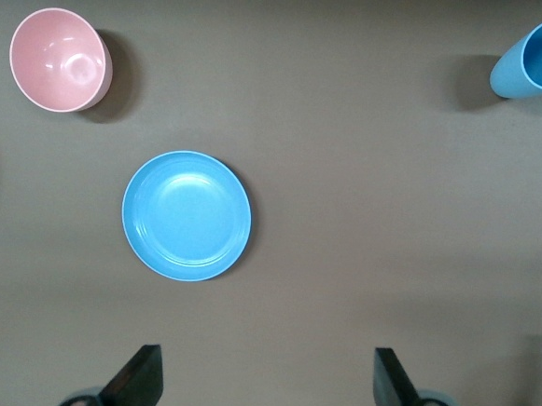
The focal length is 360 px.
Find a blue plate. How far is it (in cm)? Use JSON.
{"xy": [187, 216], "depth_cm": 56.2}
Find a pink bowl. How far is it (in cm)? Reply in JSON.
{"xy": [59, 60], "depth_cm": 52.9}
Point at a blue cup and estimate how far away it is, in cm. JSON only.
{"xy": [540, 60], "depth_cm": 47.4}
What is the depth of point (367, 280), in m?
0.560
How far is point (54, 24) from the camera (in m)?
0.504
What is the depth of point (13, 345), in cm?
61.8
